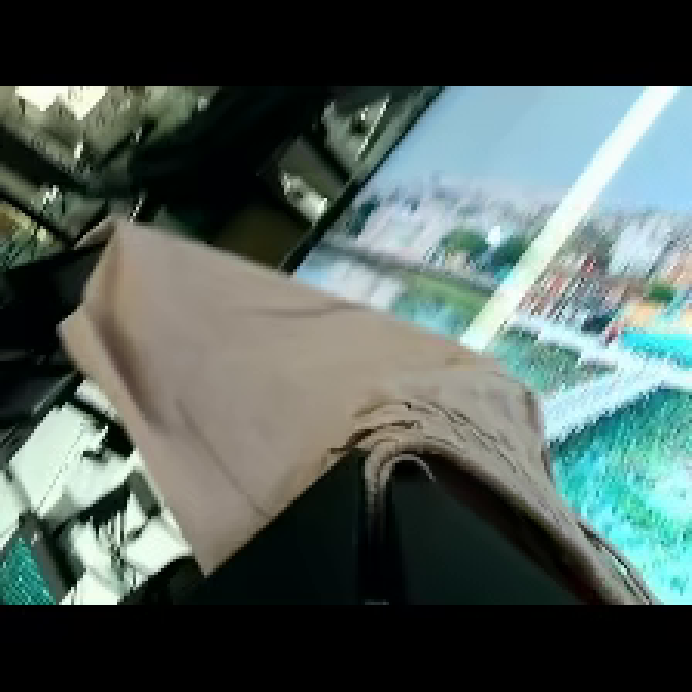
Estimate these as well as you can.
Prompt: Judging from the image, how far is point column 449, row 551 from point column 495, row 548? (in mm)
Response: The 3D distance between point column 449, row 551 and point column 495, row 548 comes to 8 mm.

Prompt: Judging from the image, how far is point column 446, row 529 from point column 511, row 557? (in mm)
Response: The 3D distance between point column 446, row 529 and point column 511, row 557 comes to 13 mm.

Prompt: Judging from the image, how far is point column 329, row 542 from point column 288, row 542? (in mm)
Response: The 3D distance between point column 329, row 542 and point column 288, row 542 comes to 7 mm.

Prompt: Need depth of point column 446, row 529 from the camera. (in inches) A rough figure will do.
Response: In this image, the depth of point column 446, row 529 is roughly 5 in.

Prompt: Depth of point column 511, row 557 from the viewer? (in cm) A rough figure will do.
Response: Along the camera's viewing axis, point column 511, row 557 is 11 cm out.

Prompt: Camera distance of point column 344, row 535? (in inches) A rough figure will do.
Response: Point column 344, row 535 is at a depth of 5 in.

